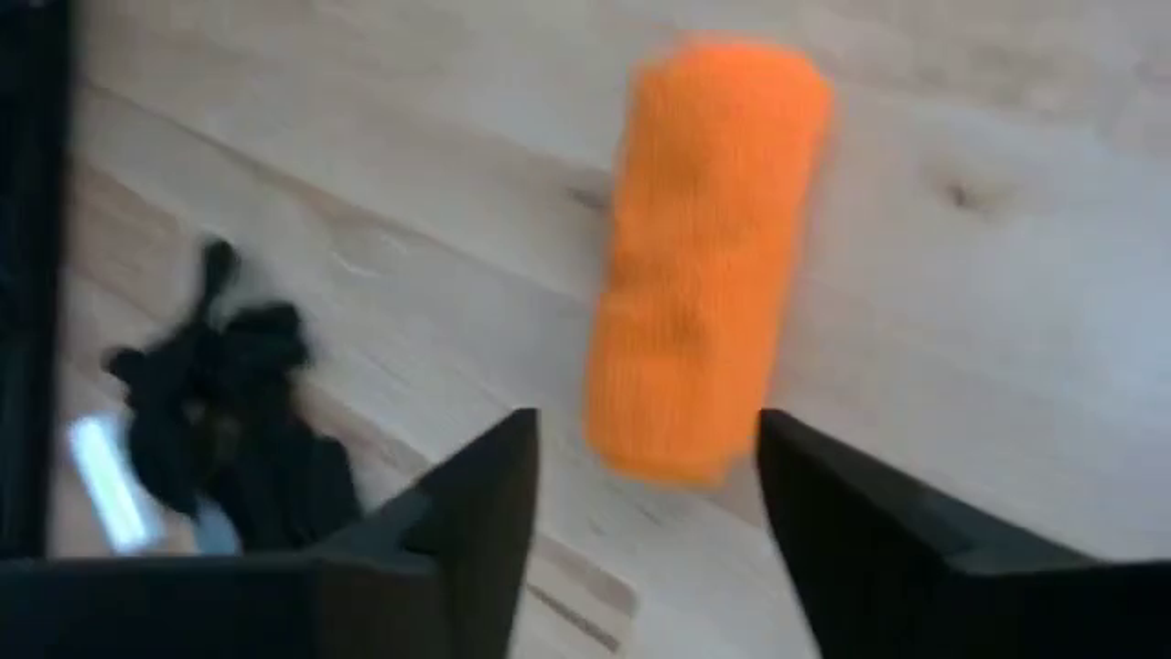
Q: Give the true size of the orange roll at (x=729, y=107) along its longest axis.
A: approximately 0.11 m
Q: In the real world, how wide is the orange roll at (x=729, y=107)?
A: approximately 0.05 m
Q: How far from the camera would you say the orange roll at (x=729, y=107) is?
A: approximately 0.13 m
